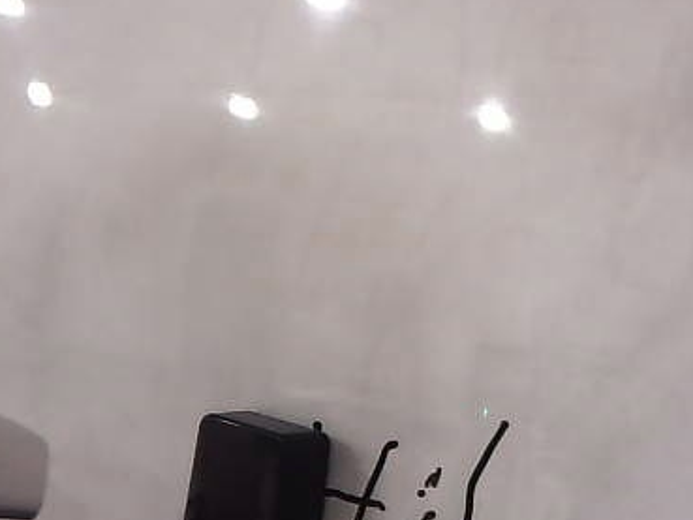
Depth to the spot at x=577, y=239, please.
0.298 m from the camera.
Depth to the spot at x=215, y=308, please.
0.378 m from the camera.
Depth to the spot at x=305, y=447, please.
0.318 m from the camera.
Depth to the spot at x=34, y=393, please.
0.431 m from the camera.
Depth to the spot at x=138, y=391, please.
0.397 m from the camera.
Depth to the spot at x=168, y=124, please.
0.404 m from the camera.
